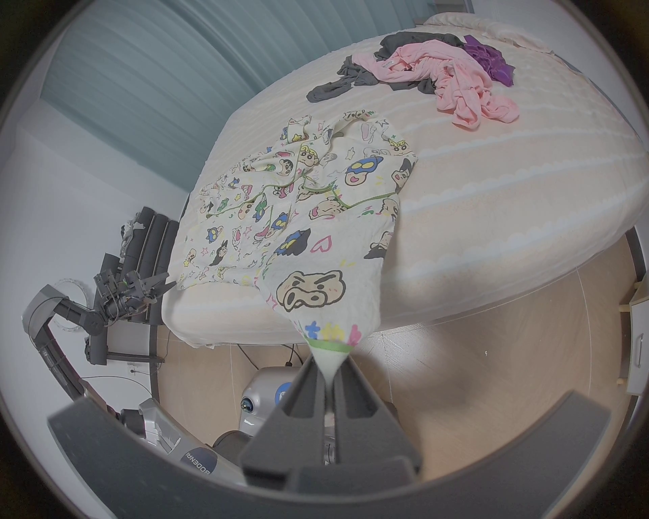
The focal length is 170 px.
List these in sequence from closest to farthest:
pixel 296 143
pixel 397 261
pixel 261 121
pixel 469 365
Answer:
pixel 397 261 < pixel 296 143 < pixel 469 365 < pixel 261 121

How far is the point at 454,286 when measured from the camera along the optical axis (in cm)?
16.4

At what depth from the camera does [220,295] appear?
0.302 metres

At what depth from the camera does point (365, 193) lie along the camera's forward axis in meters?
0.193

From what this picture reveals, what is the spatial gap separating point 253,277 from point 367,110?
1.161ft

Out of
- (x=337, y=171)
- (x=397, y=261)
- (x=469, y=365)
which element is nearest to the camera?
(x=397, y=261)

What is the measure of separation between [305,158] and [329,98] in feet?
0.952

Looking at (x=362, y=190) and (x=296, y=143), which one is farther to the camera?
(x=296, y=143)

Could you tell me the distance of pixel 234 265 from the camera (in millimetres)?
301

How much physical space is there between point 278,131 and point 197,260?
424 millimetres

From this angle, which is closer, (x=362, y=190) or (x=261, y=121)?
(x=362, y=190)

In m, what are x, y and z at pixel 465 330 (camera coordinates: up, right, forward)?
(-0.219, 0.438, 0.425)

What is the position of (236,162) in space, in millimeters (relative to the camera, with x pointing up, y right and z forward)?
(325, -291, 498)

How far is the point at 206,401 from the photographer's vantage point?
2.597 ft

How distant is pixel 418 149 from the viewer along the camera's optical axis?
21.2 centimetres

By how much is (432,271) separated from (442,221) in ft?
0.191

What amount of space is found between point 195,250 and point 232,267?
7.52 inches

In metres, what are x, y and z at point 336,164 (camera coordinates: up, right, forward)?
(0.160, 0.020, 0.270)

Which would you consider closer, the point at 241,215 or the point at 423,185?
the point at 423,185

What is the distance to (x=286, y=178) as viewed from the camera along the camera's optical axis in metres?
0.310

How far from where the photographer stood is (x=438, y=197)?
0.180 metres

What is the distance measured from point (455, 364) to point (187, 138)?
2.544 metres

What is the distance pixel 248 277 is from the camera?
0.263m
